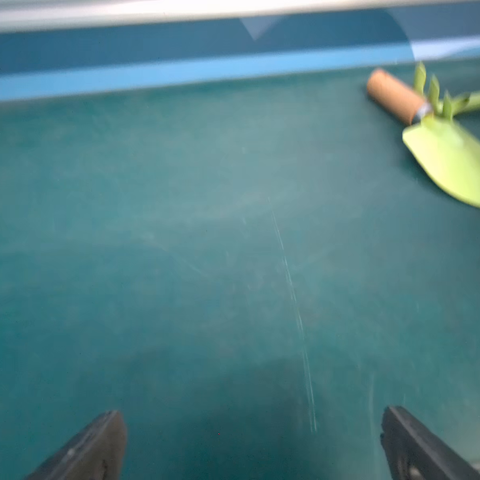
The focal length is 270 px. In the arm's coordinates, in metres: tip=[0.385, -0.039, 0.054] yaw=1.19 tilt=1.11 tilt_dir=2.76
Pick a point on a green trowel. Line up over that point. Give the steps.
Green trowel: at (454, 157)
Going straight down, the gripper lands at: (255, 418)
Offset right in the picture ~ 0.173 m
Offset up in the picture ~ 0.179 m
Picture right, in the arm's axes = (cos(yaw), sin(yaw)) = (cos(1.19), sin(1.19)) = (0.372, 0.928)
Picture up, in the arm's axes = (-sin(yaw), cos(yaw)) = (-0.928, 0.372)
Move = offset right * picture right + offset up * picture up = 0.173 * (0.372, 0.928) + 0.179 * (-0.928, 0.372) = (-0.102, 0.227) m
Target = tip + move = (0.385, -0.039) + (-0.102, 0.227) = (0.283, 0.188) m
Distance to move = sqrt((-0.102)**2 + 0.227**2) = 0.249 m
Already lined up (within 0.02 m)? 0.249 >= 0.02, so no
